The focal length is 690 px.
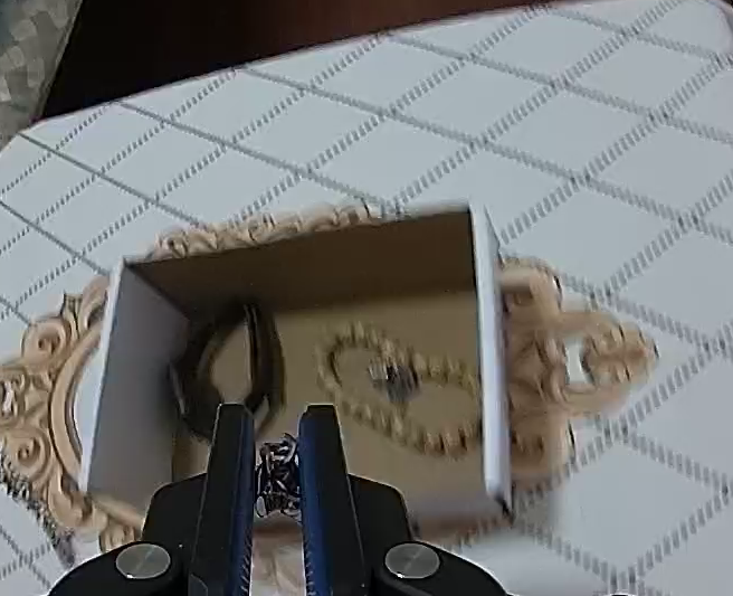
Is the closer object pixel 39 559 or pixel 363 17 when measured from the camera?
pixel 39 559

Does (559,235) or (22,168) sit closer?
(559,235)

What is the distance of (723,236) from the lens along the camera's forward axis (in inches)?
12.54

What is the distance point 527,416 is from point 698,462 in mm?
85

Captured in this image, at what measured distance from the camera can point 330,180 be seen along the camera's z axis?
15.82 inches

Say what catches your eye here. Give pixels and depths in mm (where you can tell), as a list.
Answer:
- black band [234,356]
- white diamond-pattern cloth [502,116]: 386 mm
- cream bead bracelet [334,371]
- white open box [130,385]: 320 mm

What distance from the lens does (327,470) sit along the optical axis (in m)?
0.103

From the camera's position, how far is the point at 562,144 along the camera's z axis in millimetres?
367

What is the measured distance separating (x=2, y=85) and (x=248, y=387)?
44.4cm

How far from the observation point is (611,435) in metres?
0.298

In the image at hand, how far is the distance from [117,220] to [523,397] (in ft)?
0.938

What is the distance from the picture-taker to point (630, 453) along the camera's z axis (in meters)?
0.292

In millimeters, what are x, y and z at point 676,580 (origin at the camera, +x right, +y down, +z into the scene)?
(138, 124, 262)

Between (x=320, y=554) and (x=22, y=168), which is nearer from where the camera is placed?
(x=320, y=554)

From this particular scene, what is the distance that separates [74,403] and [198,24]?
40.81 inches

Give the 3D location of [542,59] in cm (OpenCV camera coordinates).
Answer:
(11.0, -14.2, 39.4)

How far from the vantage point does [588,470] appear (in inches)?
11.61

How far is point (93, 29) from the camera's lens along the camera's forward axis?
1327 mm
